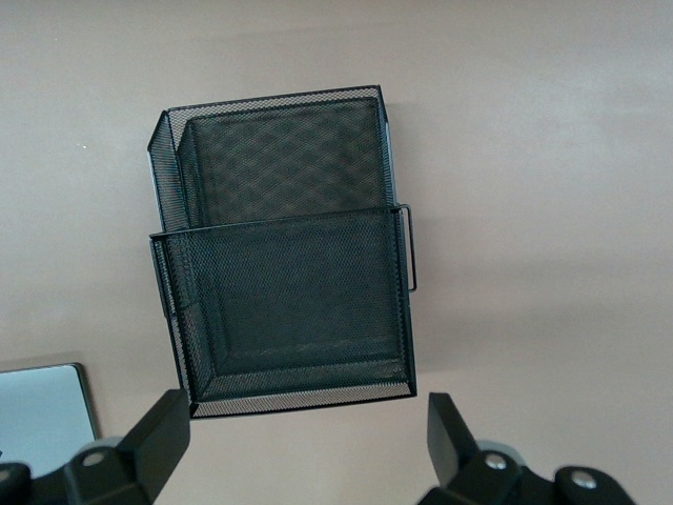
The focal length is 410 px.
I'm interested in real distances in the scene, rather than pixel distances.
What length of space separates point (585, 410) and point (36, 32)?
90.0cm

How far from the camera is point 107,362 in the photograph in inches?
22.83

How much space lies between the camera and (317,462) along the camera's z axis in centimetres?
60.6

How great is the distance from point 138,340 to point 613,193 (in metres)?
0.682

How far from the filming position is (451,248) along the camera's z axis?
550mm

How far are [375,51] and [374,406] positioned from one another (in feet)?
1.586

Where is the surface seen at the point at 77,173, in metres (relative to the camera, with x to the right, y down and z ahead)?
(-0.348, -0.108, 0.535)

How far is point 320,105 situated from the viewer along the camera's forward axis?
1.704 feet

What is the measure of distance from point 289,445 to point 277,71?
0.524m

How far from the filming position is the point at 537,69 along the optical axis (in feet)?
1.677

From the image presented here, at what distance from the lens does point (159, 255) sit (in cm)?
40.9

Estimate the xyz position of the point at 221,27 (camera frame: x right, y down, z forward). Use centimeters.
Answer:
(-14.8, -28.3, 50.5)

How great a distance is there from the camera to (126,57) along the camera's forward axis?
1.677ft

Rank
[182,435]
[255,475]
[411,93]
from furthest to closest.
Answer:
[255,475] > [411,93] > [182,435]

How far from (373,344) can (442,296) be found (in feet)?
0.379

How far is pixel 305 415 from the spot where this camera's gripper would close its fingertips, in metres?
0.465

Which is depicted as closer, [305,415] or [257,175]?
[257,175]

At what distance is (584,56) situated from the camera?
508mm

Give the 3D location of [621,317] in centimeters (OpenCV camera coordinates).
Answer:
(39.6, 8.8, 56.4)

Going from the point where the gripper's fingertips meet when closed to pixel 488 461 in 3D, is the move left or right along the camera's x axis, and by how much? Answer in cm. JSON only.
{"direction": "right", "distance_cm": 4.9}

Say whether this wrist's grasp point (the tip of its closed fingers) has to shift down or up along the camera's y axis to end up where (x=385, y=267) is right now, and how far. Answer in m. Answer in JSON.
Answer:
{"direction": "up", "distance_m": 0.042}

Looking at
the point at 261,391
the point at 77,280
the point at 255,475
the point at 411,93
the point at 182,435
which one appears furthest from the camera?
the point at 255,475

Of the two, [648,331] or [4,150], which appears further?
[648,331]

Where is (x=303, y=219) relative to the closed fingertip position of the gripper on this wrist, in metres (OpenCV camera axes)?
(-0.026, -0.096, 0.257)

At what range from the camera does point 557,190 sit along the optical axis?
1.759 ft

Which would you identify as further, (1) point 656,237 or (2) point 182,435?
(1) point 656,237

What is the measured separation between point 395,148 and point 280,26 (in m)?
0.210
